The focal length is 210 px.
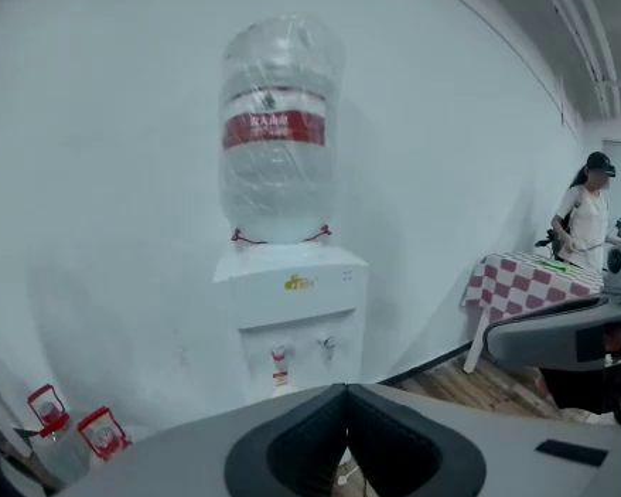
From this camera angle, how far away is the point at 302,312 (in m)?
0.381

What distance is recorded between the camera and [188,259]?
1.844 feet

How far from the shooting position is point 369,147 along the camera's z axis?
2.152 ft

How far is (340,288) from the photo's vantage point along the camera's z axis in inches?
15.66

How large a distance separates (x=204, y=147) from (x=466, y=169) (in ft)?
3.243

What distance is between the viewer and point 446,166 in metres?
0.755

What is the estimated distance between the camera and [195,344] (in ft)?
1.996

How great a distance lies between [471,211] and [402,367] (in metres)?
0.874

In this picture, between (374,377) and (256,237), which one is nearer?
(256,237)

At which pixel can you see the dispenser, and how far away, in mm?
(290,312), 375 mm

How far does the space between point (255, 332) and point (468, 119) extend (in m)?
1.152

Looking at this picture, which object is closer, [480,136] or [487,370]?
[480,136]

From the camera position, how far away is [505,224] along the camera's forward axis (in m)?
0.962

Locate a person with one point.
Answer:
[589,217]

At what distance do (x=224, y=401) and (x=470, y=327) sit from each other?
1.437 meters

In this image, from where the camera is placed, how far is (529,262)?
71.4 centimetres

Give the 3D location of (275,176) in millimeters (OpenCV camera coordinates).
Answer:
(-62, -125, 371)

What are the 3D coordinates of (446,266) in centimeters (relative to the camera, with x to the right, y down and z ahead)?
(62.7, 7.1, 86.8)

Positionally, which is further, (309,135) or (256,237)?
(256,237)
